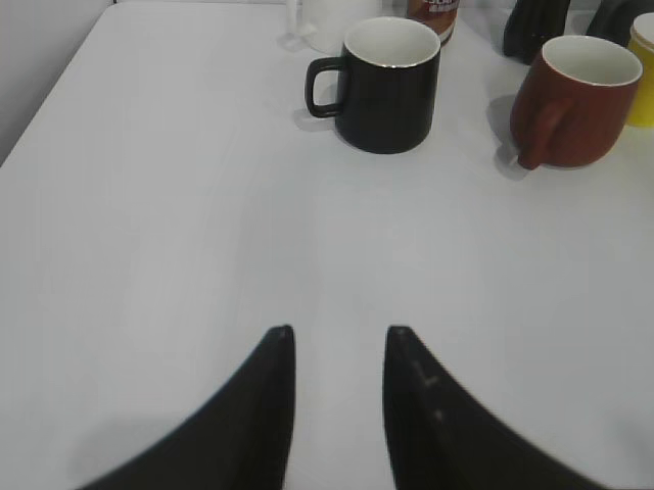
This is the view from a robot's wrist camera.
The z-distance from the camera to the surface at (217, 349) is 31.7cm.
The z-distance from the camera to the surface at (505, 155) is 44.9cm.
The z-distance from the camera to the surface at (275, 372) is 9.3cm.
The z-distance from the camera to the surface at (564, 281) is 35.8cm.
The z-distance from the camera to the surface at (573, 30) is 60.9cm.
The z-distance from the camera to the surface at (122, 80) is 52.2cm.
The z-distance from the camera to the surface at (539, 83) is 40.5cm.
